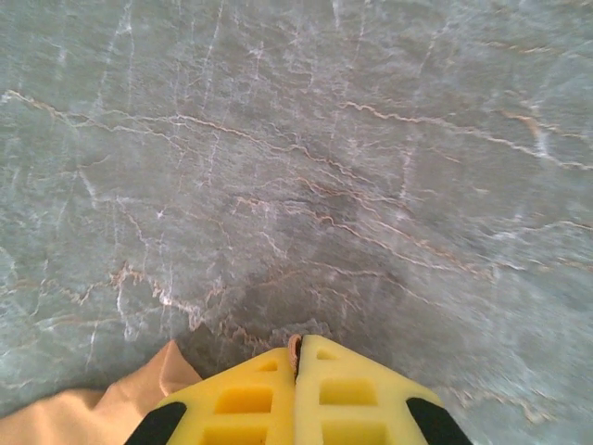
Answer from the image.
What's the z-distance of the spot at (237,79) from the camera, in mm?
131 millimetres.
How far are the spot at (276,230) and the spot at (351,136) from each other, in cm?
Just about 4.3 centimetres.
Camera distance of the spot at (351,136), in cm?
That's 12.9 centimetres.
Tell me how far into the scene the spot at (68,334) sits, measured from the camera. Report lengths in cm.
Somewhere near 13.7 centimetres.
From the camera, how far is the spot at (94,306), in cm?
Roughly 13.6 centimetres from the viewpoint.
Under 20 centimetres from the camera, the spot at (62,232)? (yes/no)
yes
